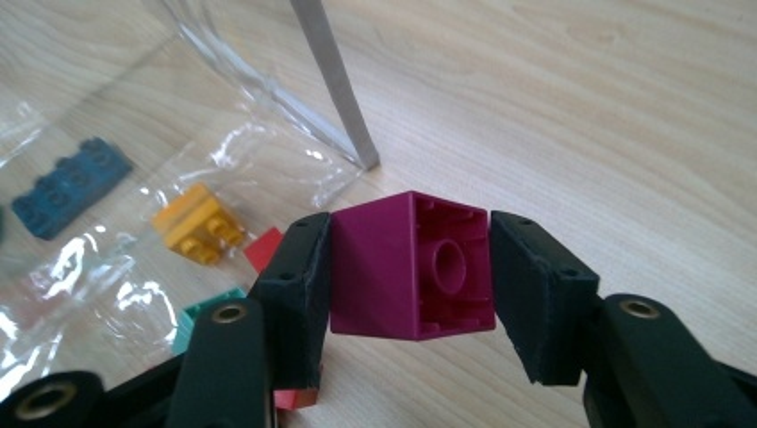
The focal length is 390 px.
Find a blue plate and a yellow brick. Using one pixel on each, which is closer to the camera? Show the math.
Blue plate: pixel (70, 186), depth ~ 23.6 cm
Yellow brick: pixel (195, 222), depth ~ 18.6 cm
Depths: 18.6 < 23.6
Closer: yellow brick
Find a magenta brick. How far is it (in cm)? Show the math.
Pixel: (411, 266)
Opposite edges: (413, 191), (413, 339)
Apparent size = 339 - 191 = 148 px
True size ~ 3.3 cm
Depth = focal length * true size / apparent size = 390 * 3.3 / 148 = 8.7 cm
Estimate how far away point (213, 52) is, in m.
0.276
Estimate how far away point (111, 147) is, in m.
0.253
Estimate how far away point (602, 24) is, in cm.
24.2
